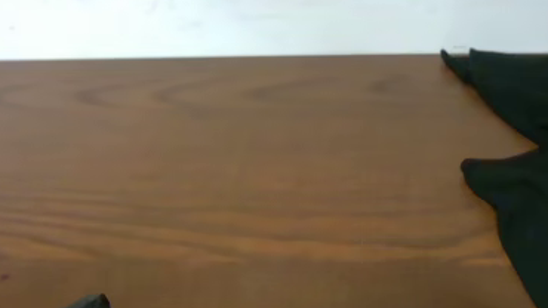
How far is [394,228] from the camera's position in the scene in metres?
0.331

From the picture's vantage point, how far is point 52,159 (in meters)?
0.466

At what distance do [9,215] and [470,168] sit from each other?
363 millimetres

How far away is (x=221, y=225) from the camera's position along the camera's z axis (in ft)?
1.177

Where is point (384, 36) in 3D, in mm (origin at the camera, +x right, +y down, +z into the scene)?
(137, -145, 579)

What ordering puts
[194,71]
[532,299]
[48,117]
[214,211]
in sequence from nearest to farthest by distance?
[532,299]
[214,211]
[48,117]
[194,71]

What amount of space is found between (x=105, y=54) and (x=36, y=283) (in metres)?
0.399

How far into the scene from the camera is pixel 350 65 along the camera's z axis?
571 millimetres

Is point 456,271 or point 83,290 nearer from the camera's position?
point 456,271

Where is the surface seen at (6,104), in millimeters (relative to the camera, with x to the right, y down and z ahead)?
(-290, -55, 577)

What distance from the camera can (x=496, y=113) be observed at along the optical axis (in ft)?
1.457

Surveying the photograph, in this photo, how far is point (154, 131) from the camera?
19.23 inches

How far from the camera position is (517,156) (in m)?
0.375

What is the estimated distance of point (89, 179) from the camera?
43.1 cm

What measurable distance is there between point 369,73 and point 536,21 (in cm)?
21.0

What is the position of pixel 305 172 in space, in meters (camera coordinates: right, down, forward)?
(0.028, 0.015, 0.401)

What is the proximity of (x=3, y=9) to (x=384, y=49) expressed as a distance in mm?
480

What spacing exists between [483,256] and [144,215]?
24.8 centimetres

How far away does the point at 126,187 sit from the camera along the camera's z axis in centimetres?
41.4

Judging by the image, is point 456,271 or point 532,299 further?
point 456,271

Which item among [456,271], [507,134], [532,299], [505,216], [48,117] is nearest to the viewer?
[532,299]

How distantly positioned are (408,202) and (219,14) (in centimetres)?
36.5

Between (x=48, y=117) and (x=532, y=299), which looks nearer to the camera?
(x=532, y=299)
